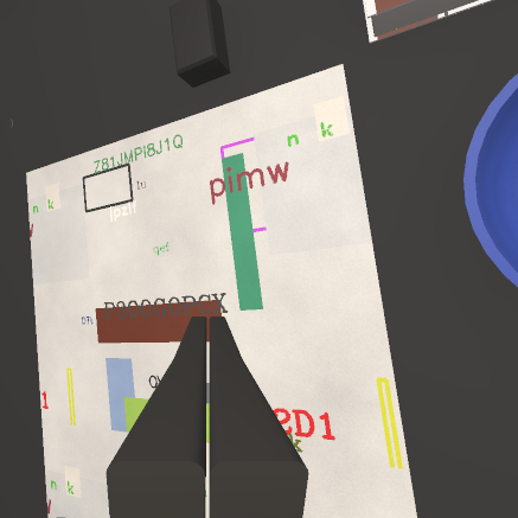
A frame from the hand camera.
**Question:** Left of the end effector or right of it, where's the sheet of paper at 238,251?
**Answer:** Right.

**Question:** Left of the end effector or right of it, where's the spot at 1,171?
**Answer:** Left.

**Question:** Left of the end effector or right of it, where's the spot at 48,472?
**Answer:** Left.

